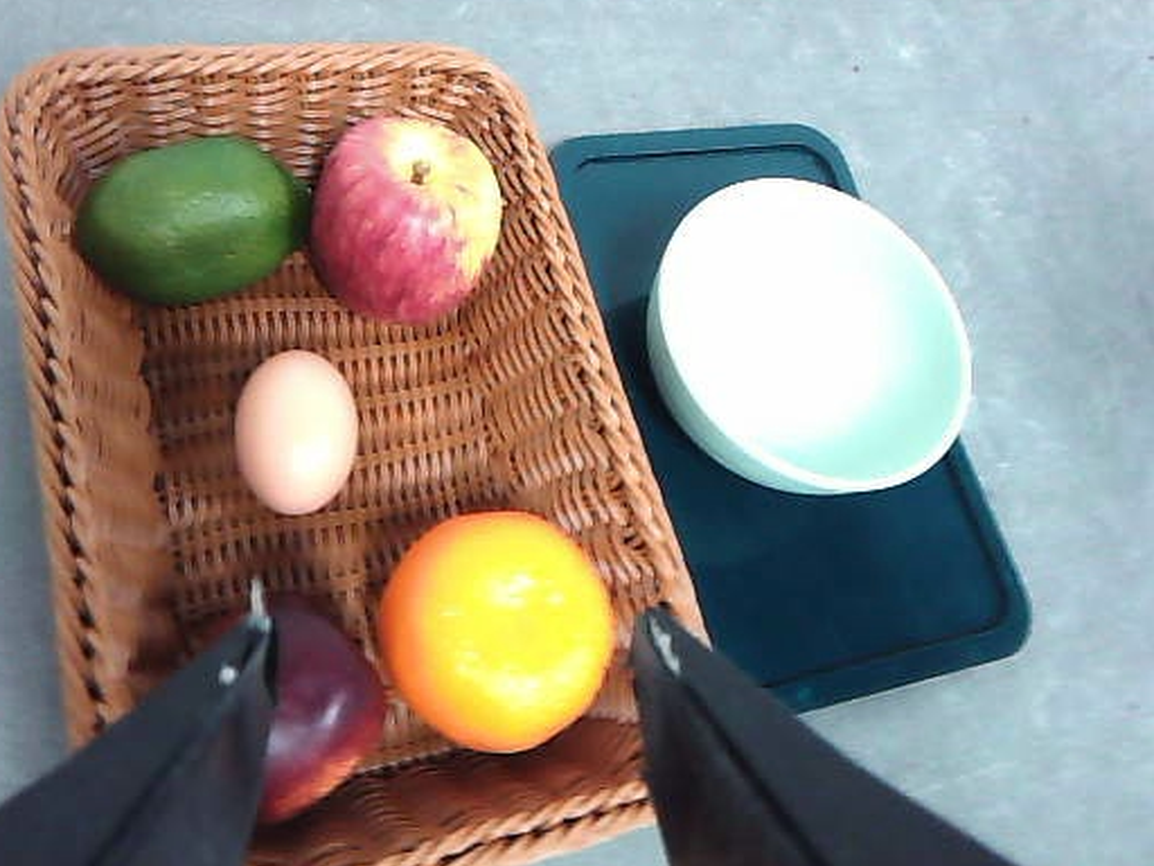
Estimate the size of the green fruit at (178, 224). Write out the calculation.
True size ≈ 8.3 cm
Opposite edges: (80, 249), (308, 192)
Apparent size = √((308 - 80)² + (249 - 192)²) = 235 px
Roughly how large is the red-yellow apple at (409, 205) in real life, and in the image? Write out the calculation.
True size ≈ 7.5 cm
Opposite edges: (384, 320), (428, 121)
Apparent size = √((428 - 384)² + (320 - 121)²) = 204 px
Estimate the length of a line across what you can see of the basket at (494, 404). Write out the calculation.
True size ≈ 19.8 cm
Opposite edges: (32, 405), (594, 305)
Apparent size = √((594 - 32)² + (405 - 305)²) = 571 px
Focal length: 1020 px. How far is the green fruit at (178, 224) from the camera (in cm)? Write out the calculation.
Distance = focal length · true size / apparent size = 1020 · 8.3 / 235 = 36.0 cm
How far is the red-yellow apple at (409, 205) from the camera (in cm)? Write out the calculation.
Distance = focal length · true size / apparent size = 1020 · 7.5 / 204 = 37.5 cm
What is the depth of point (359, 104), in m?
0.411
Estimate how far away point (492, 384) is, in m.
0.413
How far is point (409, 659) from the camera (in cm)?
32.3
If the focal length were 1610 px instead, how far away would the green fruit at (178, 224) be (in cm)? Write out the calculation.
Distance = focal length · true size / apparent size = 1610 · 8.3 / 235 = 56.9 cm
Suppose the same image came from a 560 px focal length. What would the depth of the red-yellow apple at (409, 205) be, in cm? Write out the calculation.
Distance = focal length · true size / apparent size = 560 · 7.5 / 204 = 20.6 cm
